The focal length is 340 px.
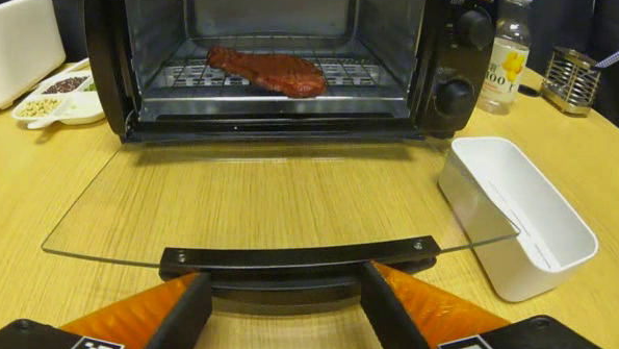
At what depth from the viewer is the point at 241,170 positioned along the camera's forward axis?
26.5cm

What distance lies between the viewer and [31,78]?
1.104 feet

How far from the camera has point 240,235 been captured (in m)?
0.21

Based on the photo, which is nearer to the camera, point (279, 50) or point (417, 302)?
point (417, 302)

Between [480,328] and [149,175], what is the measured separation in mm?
252

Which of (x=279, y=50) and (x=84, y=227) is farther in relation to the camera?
(x=279, y=50)

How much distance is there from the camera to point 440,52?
231mm

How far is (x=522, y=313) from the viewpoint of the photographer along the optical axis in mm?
162

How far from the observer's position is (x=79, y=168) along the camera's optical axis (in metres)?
0.25

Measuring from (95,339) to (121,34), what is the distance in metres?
0.23

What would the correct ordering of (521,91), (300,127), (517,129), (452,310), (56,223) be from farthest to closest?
(521,91)
(517,129)
(300,127)
(56,223)
(452,310)

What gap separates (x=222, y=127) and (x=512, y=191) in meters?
0.24

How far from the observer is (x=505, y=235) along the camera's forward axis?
173mm

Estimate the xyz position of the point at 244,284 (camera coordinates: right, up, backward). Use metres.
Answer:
(-0.030, -0.062, -0.153)

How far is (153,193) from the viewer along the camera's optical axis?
0.768 ft

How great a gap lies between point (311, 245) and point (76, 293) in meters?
0.15

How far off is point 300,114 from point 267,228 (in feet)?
0.37

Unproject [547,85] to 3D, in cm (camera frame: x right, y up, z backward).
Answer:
(38.6, 14.3, -41.5)

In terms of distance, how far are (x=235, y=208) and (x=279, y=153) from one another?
0.08 meters

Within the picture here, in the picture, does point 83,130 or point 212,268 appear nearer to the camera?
point 212,268

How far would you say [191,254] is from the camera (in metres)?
0.16

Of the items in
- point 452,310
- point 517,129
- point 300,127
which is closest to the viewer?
point 452,310

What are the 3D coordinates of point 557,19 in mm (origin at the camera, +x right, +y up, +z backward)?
(662, 421, -595)
